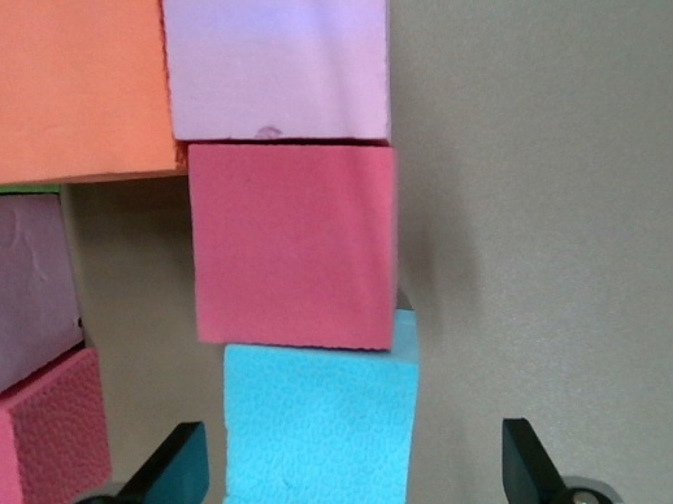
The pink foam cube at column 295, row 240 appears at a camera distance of 5.8 in.
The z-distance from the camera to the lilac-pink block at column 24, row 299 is 7.1 in.
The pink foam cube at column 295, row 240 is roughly 2.3 in across.
